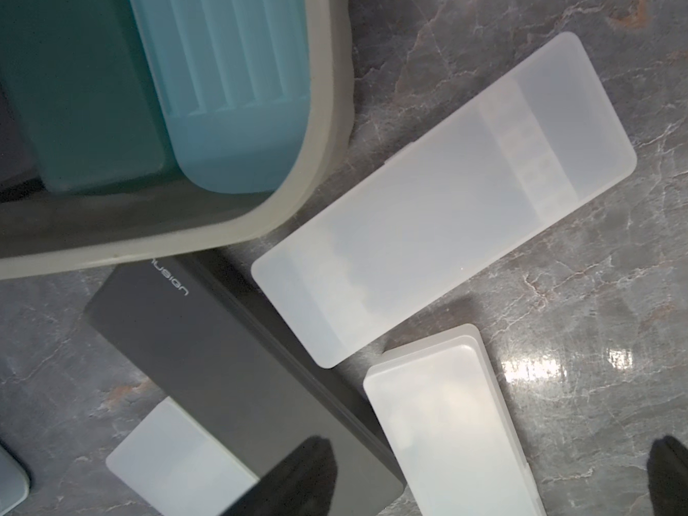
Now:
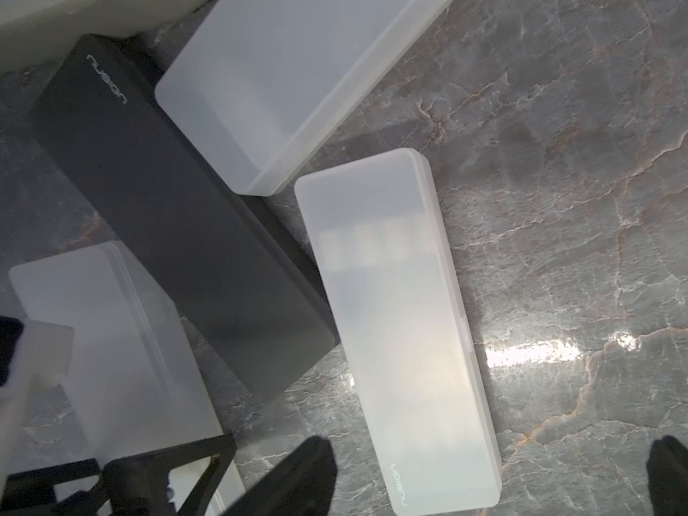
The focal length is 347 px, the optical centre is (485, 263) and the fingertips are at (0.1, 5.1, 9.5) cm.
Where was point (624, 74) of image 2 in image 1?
out of view
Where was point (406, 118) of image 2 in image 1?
[511, 288]
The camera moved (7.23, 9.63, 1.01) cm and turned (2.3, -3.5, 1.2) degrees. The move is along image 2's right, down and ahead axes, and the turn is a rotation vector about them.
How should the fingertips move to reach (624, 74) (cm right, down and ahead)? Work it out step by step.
Match in image 1: out of view, so can't triangulate
Depth: about 17.8 cm
Right of the camera: about 7.2 cm
Down from the camera: about -9.0 cm
Offset = (right, down, depth) - fingertips = (7.2, -9.0, 17.8) - (0.1, 5.1, 9.5) = (7.1, -14.1, 8.3) cm
Between the fingers? no
